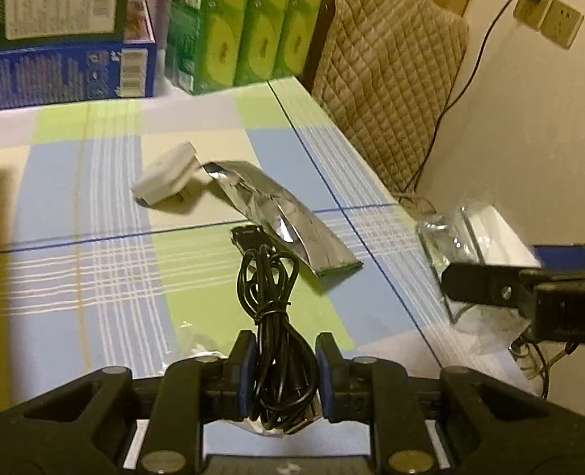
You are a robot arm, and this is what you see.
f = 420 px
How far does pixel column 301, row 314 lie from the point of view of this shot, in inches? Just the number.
15.0

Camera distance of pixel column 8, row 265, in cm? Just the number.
33.0

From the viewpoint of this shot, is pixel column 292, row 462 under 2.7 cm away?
no

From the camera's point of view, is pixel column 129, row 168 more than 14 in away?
yes

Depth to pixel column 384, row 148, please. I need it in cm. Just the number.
101.1

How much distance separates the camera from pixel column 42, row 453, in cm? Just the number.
5.5

